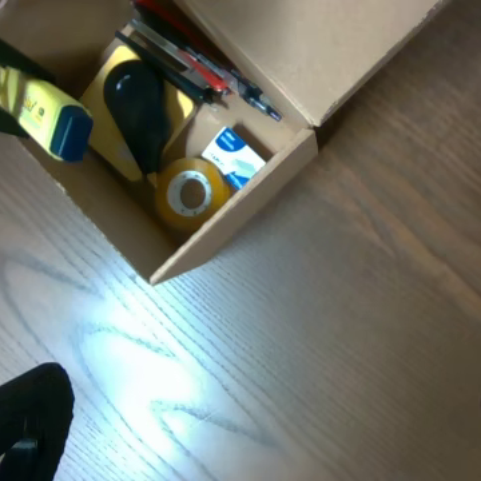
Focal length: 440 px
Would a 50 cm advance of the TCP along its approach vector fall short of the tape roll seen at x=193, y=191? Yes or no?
No
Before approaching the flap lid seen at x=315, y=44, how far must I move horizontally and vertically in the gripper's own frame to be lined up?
Right: 2.3 cm, then up: 6.9 cm
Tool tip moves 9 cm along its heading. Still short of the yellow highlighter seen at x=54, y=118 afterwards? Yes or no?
Yes
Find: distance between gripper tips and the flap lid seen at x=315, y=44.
19.9 cm
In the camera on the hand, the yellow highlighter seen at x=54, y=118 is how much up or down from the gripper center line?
Up: 4.2 cm
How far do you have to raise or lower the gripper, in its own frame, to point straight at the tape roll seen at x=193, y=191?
Down: 3.5 cm
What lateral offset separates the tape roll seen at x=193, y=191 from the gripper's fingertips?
Left: 6.2 cm
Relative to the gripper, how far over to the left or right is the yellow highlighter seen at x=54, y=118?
Left: 9.2 cm
